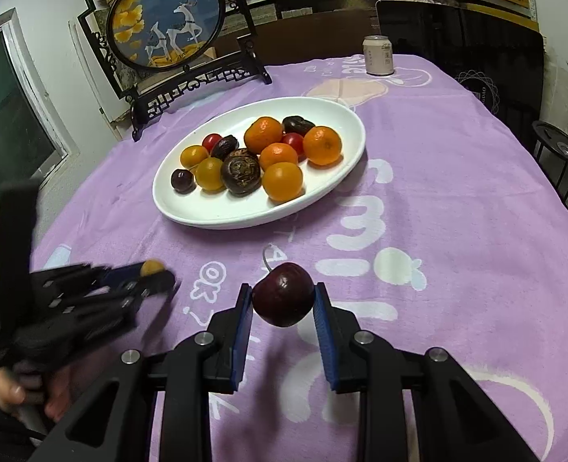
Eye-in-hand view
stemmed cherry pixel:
(283, 294)
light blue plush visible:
No
